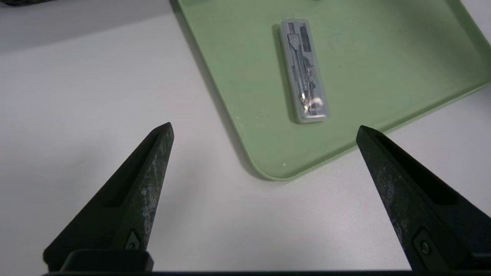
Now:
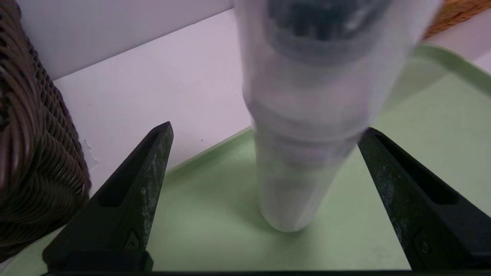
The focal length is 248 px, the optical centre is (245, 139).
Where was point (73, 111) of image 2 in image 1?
out of view
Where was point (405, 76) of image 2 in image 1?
out of view
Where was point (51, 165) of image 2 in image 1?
out of view
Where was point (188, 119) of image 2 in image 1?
out of view
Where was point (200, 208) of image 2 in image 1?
out of view
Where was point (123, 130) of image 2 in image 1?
out of view
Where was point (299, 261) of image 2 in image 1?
[319, 11]
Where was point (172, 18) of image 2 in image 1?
out of view
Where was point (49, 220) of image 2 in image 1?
out of view
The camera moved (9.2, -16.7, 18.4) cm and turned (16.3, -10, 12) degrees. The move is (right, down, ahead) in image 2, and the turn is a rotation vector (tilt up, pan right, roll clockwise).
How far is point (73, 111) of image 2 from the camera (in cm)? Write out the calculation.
Match in image 1: out of view, so can't triangulate
Depth by eye ~ 22.7 cm
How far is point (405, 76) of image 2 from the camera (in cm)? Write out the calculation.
Match in image 1: out of view, so can't triangulate
Depth by eye ~ 21.5 cm
